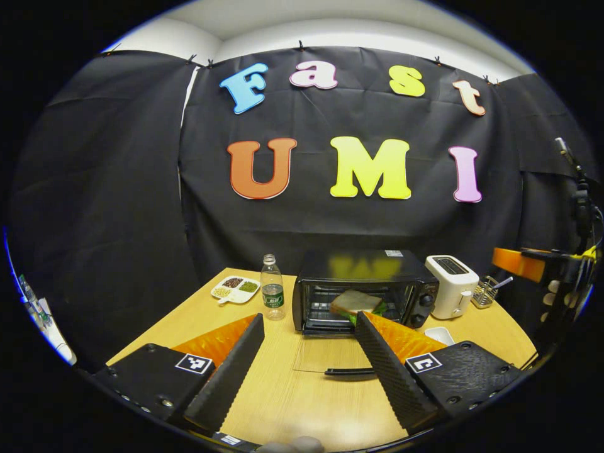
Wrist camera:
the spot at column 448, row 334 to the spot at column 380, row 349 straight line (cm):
42.8
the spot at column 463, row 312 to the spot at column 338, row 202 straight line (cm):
64.6
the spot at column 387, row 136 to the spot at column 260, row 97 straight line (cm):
61.0
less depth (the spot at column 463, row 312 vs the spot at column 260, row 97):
spot at column 463, row 312
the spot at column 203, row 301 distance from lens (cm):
56.2
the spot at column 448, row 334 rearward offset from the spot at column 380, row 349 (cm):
22.3
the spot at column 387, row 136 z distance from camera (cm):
72.2
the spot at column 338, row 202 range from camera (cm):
78.9
